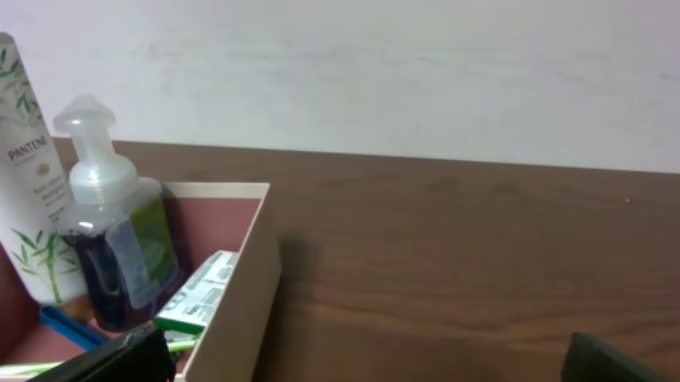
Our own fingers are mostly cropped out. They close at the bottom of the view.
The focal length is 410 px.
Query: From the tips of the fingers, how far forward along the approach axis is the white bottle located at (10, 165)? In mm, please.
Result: 175
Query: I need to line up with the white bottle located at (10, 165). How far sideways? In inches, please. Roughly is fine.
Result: left by 9
